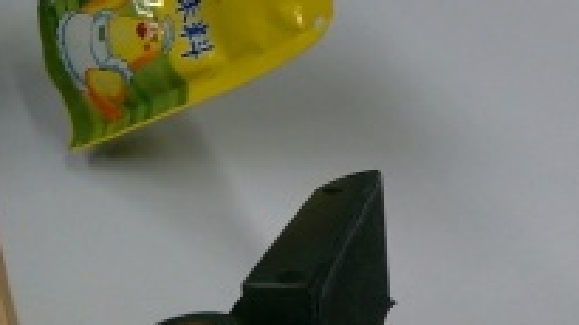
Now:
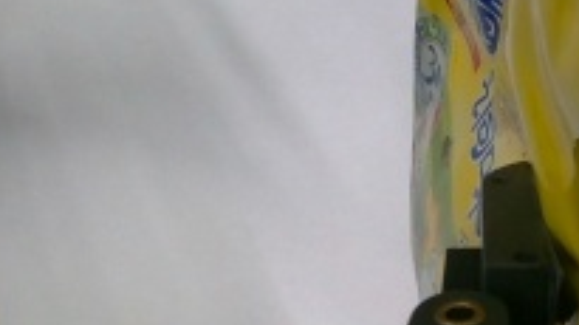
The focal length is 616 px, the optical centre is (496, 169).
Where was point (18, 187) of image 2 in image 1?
[48, 196]
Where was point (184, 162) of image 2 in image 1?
[228, 152]
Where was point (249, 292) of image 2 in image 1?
hidden
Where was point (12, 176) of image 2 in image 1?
[42, 185]
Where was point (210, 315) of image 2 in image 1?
hidden
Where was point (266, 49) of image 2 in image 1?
hidden
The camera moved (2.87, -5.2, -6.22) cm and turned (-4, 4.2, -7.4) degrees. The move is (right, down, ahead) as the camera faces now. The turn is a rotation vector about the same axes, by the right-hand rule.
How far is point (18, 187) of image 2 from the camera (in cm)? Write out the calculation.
In image 1: (48, 196)
Lens distortion: small
With the camera's turn undone = (48, 196) rotated by (4, -4.2, 7.4) degrees = (-23, 89)
Shift in y = 89 - 187 = -98 px
Pixels from centre = 89 - 169 = -80 px
Depth = (focal length × move down - pixels from centre × move ahead) / shift = (616 × (-5.2) - (-80) × (-6.22)) / (-98) = (-3203.2 - 497.6) / (-98) = -3700.8 / (-98) = 37.8 cm
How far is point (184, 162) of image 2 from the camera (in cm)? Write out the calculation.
In image 1: (228, 152)
Lens distortion: small
With the camera's turn undone = (228, 152) rotated by (4, -4.2, 7.4) degrees = (178, 69)
Shift in y = 69 - 162 = -93 px
Pixels from centre = 69 - 169 = -100 px
Depth = (focal length × move down - pixels from centre × move ahead) / shift = (616 × (-5.2) - (-100) × (-6.22)) / (-93) = (-3203.2 - 622) / (-93) = -3825.2 / (-93) = 41.1 cm
